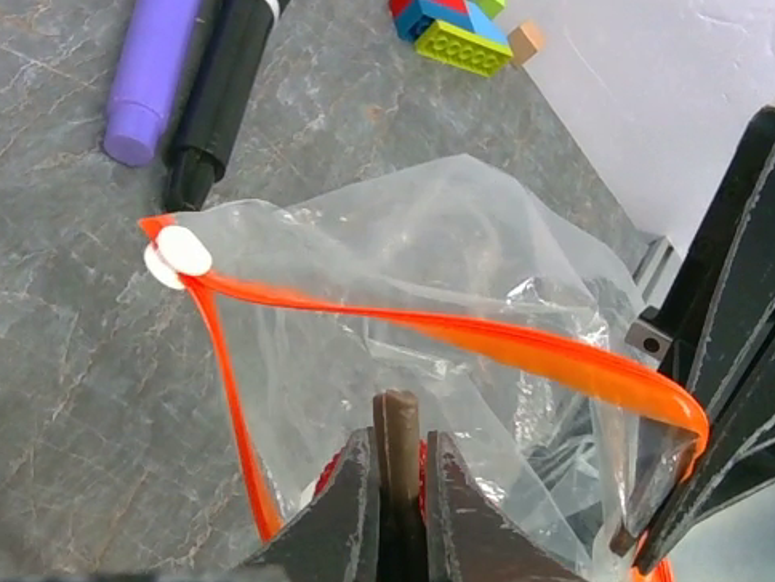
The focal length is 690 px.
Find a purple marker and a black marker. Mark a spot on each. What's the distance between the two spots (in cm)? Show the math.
Purple marker: at (143, 42), depth ≈ 37.4 cm
Black marker: at (194, 151), depth ≈ 37.4 cm
Difference in the image plane ≈ 6.6 cm
Depth difference = 37.4 - 37.4 = 0.0 cm
Straight-line distance = √(difference in the image plane² + depth difference²) = √(6.6² + 0.0²) = 6.6 cm
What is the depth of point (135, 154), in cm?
36.3
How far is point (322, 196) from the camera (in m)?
0.451
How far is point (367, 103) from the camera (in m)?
0.523
